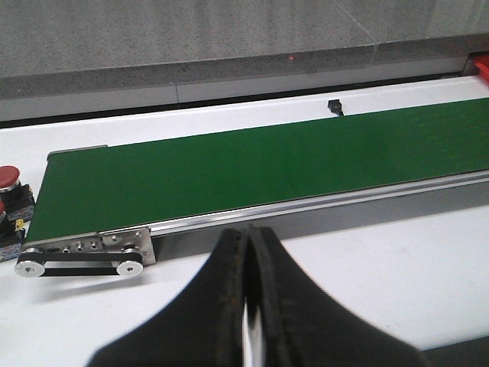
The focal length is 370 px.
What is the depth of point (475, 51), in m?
0.736
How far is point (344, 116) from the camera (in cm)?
55.4
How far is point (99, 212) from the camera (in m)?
0.426
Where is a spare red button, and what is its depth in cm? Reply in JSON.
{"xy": [8, 178], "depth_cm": 46.5}
